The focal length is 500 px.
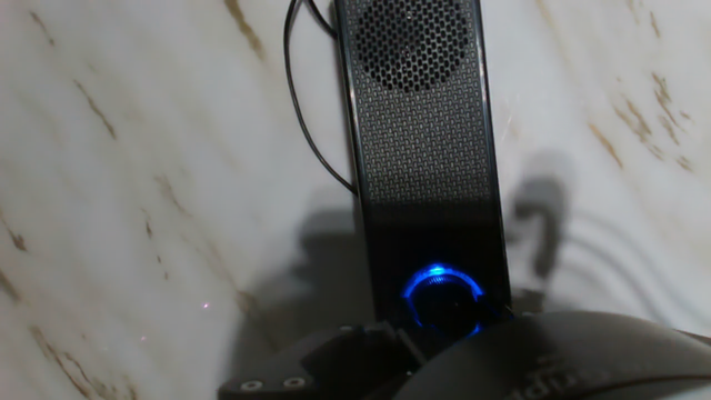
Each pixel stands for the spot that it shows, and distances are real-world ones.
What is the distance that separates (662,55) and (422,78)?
0.464 ft

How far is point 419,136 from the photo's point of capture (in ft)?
0.660

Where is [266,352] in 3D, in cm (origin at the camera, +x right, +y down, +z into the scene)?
(-5.4, 8.4, 28.2)

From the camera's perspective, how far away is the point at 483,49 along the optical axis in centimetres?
19.6

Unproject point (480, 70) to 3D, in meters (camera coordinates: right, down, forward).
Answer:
(0.046, -0.051, 0.197)

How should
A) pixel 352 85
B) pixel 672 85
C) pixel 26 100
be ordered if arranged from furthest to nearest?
pixel 26 100 > pixel 672 85 > pixel 352 85

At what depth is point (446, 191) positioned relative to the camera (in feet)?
0.667

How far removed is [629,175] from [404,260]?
0.447 feet

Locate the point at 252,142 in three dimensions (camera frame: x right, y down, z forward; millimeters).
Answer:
(-59, -32, 270)

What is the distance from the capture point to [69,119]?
0.275m

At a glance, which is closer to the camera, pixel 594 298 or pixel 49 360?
pixel 594 298

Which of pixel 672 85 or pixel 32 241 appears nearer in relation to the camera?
pixel 672 85

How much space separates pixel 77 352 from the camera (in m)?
0.289

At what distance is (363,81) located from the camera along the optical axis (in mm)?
199

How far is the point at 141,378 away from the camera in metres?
0.288

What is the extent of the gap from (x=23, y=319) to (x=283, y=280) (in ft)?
0.503

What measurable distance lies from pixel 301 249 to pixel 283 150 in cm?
5.4

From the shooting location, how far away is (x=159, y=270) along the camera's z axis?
28.0cm

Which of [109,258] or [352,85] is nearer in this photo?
[352,85]

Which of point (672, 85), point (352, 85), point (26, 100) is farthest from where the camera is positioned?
point (26, 100)

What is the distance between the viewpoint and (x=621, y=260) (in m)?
0.265

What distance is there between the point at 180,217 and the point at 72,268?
0.228ft
